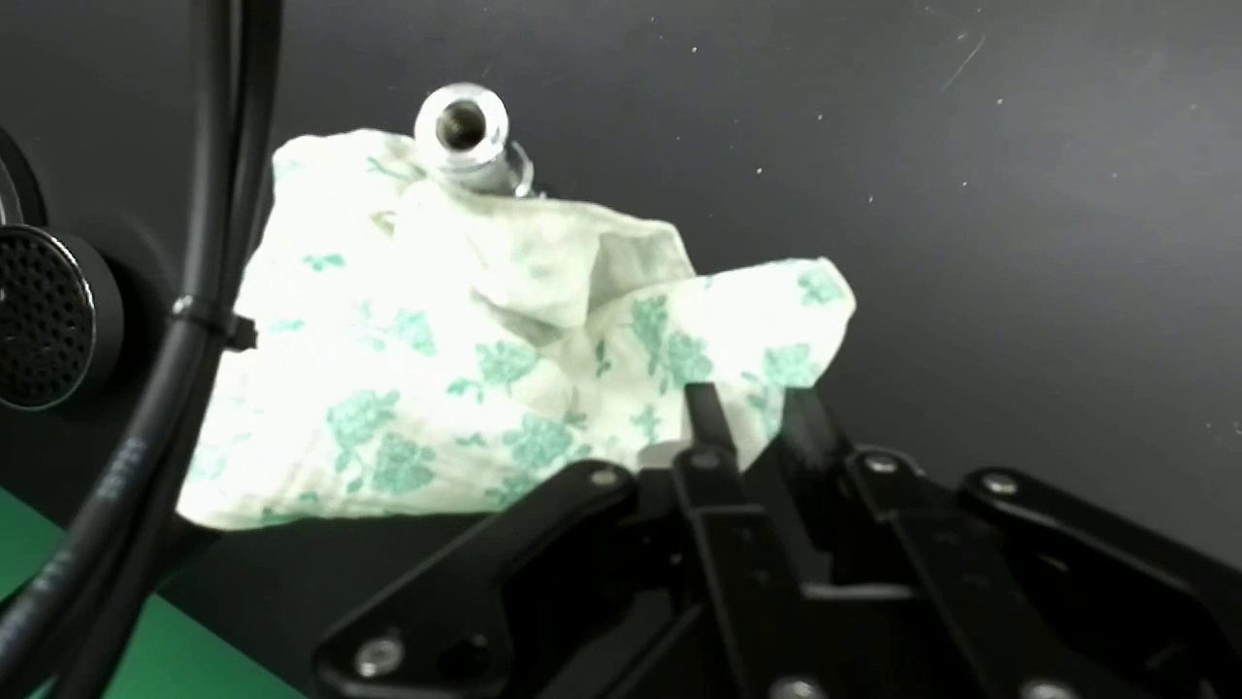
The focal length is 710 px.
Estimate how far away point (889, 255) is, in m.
0.29
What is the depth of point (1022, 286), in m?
0.28
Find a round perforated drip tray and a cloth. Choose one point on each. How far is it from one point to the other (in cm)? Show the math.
Round perforated drip tray: pixel (62, 318), depth ~ 34.4 cm
Cloth: pixel (493, 307), depth ~ 15.4 cm
Difference across the image ~ 24.3 cm
Depth difference = 34.4 - 15.4 = 19.0 cm
Distance = sqrt(difference across the image**2 + depth difference**2) = sqrt(24.3**2 + 19.0**2) = 30.8 cm
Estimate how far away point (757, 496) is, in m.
0.31
